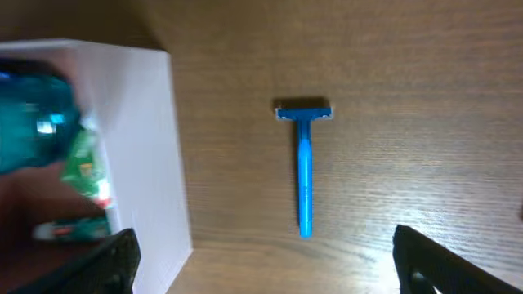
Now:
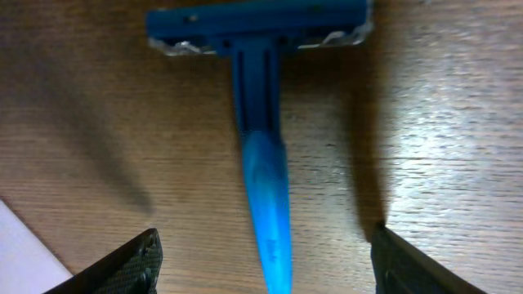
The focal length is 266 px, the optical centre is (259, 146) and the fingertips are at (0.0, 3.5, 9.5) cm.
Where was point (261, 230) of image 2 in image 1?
[301, 180]
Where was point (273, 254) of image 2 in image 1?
[305, 196]
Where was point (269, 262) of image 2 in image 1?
[303, 200]
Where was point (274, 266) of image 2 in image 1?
[305, 204]
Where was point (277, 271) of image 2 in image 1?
[306, 208]
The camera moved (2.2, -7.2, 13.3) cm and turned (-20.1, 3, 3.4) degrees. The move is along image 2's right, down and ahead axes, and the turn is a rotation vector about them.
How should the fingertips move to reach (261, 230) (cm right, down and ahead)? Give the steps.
In image 1: (301, 180)
Lens distortion: small
Without the rotation = (301, 180) rotated by (20.1, -3, -3.4) degrees = (286, 83)
Disparity in y = 83 − 230 = -147 px
Pixels from centre = 83 − 146 = -63 px
Depth = (focal length × move down − pixels from centre × move ahead) / disparity = (266 × (-7.2) − (-63) × 13.3) / (-147) = (-1915.2 − (-837.9)) / (-147) = -1077.3 / (-147) = 7.3 cm
Right of the camera = (x − centre x) × depth / focal length = (261 − 259) × 7.3 / 266 = 0.1 cm
Down from the camera = (y − centre y) × depth / focal length = (230 − 146) × 7.3 / 266 = 2.3 cm
Offset = (right, down, depth) − fingertips = (0.1, 2.3, 7.3) − (0.0, 3.5, 9.5) = (0.1, -1.2, -2.2) cm
Between the fingers? no
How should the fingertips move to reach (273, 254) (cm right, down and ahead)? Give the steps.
In image 1: (305, 196)
Lens distortion: small
Without the rotation = (305, 196) rotated by (20.1, -3, -3.4) degrees = (291, 99)
Disparity in y = 99 − 254 = -155 px
Pixels from centre = 99 − 146 = -47 px
Depth = (focal length × move down − pixels from centre × move ahead) / disparity = (266 × (-7.2) − (-47) × 13.3) / (-155) = (-1915.2 − (-625.1)) / (-155) = -1290.1 / (-155) = 8.3 cm
Right of the camera = (x − centre x) × depth / focal length = (273 − 259) × 8.3 / 266 = 0.4 cm
Down from the camera = (y − centre y) × depth / focal length = (254 − 146) × 8.3 / 266 = 3.4 cm
Offset = (right, down, depth) − fingertips = (0.4, 3.4, 8.3) − (0.0, 3.5, 9.5) = (0.4, -0.1, -1.2) cm
Between the fingers? yes
